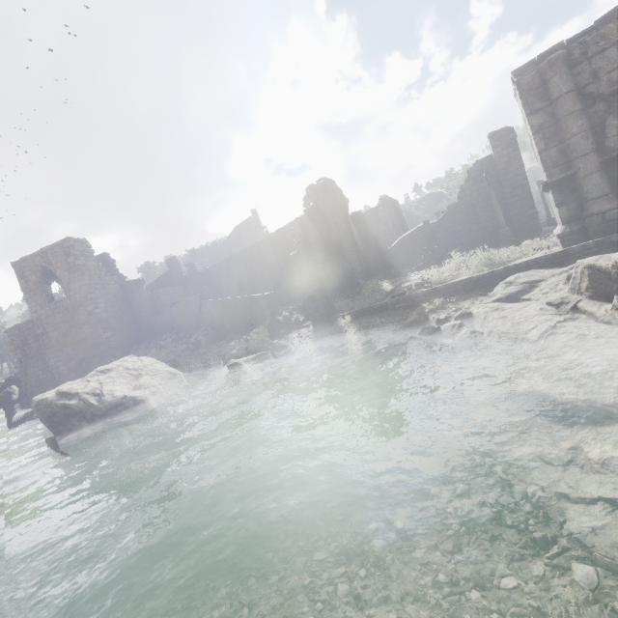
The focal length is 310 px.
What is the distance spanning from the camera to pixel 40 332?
25.9m

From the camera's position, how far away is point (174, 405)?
43.0 ft

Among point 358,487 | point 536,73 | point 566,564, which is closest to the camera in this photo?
point 566,564

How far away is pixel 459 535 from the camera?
406 centimetres

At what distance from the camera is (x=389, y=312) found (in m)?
13.0

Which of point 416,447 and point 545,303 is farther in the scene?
point 545,303

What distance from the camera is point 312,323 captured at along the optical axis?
15.5 meters

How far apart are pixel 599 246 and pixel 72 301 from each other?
3209 cm

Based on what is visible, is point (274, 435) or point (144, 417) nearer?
point (274, 435)

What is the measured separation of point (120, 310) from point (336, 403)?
83.7 ft

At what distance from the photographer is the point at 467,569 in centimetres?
362

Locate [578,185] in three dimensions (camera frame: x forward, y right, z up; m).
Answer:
(9.66, 8.43, 3.85)

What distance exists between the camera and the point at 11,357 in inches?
2074

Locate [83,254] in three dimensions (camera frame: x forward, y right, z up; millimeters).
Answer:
(25703, -18755, 4538)

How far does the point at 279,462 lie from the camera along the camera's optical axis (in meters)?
7.65

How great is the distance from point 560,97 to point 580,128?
1236mm

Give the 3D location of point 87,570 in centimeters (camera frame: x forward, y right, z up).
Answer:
(617, -443, -522)

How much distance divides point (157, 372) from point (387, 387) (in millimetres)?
11412

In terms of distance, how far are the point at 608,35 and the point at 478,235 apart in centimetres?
1280

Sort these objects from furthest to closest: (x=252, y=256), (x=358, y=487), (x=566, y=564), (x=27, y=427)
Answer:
1. (x=252, y=256)
2. (x=27, y=427)
3. (x=358, y=487)
4. (x=566, y=564)

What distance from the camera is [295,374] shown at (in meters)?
12.0

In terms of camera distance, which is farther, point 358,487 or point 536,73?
point 536,73

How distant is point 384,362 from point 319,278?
750 centimetres
